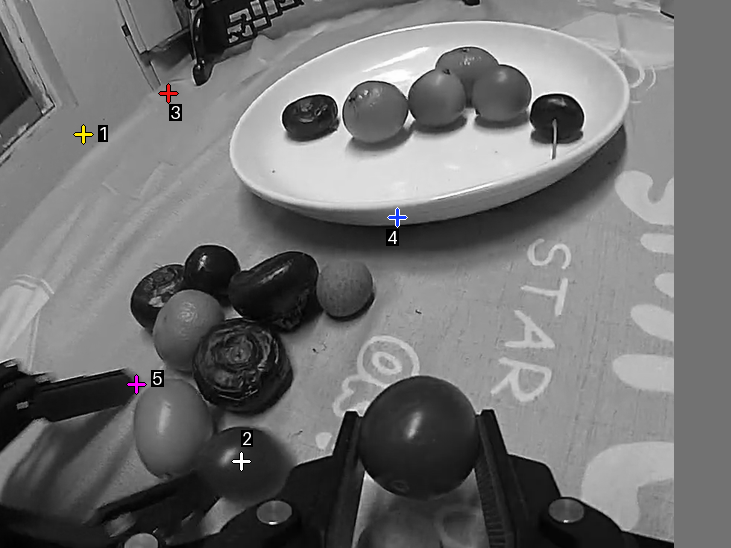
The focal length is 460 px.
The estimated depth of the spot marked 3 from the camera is 58 cm.
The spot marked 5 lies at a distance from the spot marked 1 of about 136 cm.
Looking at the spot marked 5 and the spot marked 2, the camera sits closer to the spot marked 2.
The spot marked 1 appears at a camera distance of 126 cm.
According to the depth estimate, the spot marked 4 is 20 cm from the camera.
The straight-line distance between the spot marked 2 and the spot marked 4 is 12 cm.
